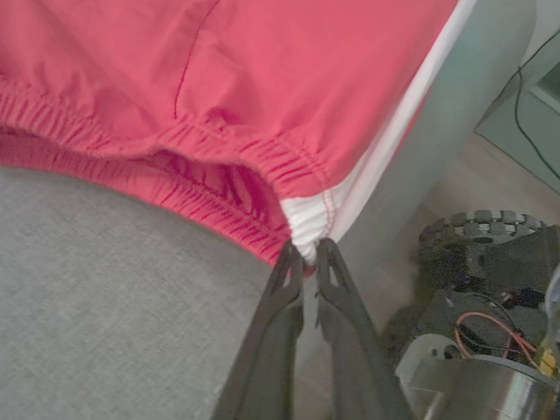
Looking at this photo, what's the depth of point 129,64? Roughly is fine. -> Around 16 centimeters
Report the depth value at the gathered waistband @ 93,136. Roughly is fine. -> Around 15 centimeters
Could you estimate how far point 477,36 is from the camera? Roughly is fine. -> Around 32 centimeters
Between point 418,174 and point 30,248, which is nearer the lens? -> Point 30,248
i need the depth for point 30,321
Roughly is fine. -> Around 15 centimeters
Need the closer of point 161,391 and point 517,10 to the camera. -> Point 161,391
